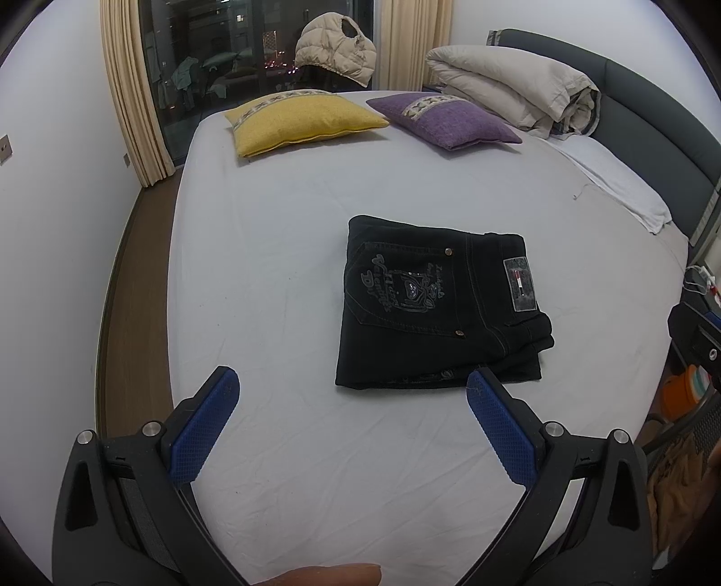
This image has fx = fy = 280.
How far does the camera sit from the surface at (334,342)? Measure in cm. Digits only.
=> 30.1
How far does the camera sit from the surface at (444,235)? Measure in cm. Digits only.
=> 35.3
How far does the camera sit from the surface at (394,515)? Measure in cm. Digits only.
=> 18.6
